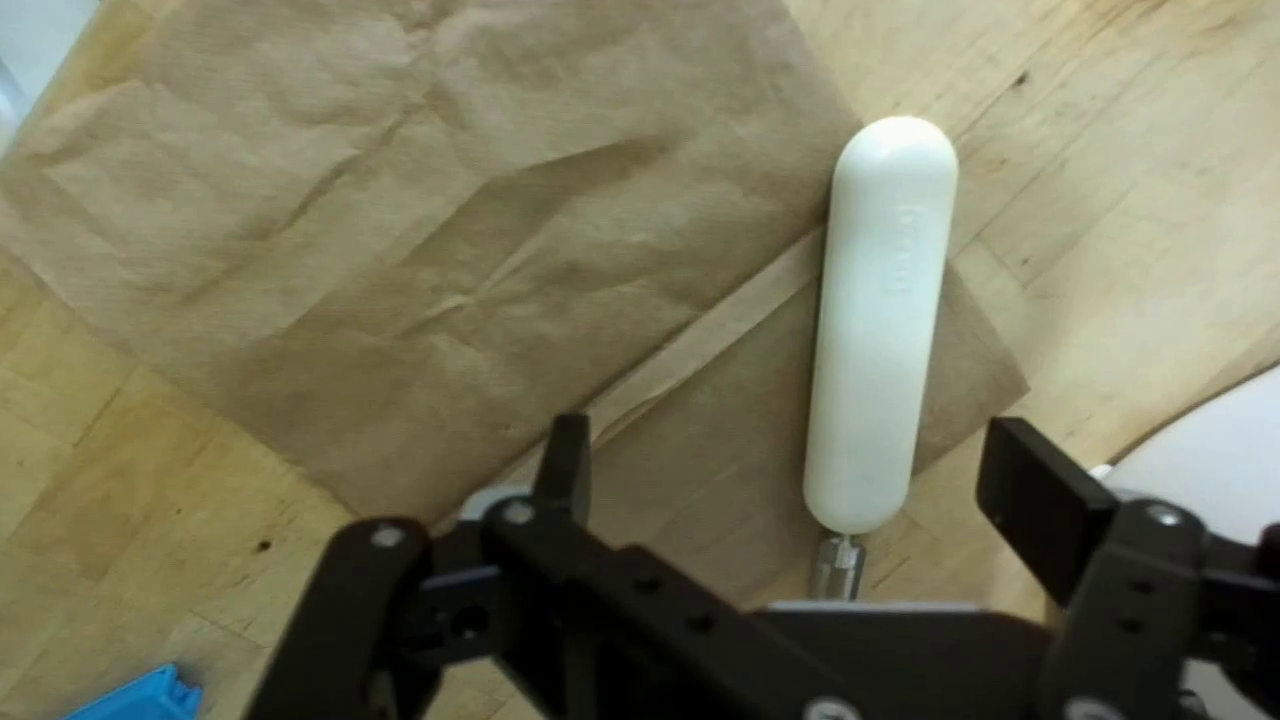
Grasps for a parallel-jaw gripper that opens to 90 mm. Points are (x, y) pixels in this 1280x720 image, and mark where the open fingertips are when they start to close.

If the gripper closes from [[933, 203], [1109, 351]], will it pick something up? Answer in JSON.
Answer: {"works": false, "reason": "finger_hits_object"}

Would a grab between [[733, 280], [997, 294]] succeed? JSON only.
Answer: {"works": true}

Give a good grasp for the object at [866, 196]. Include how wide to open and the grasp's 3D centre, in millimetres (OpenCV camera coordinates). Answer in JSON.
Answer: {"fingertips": [[774, 343], [951, 332]], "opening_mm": 50, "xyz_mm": [58, -7, 195]}

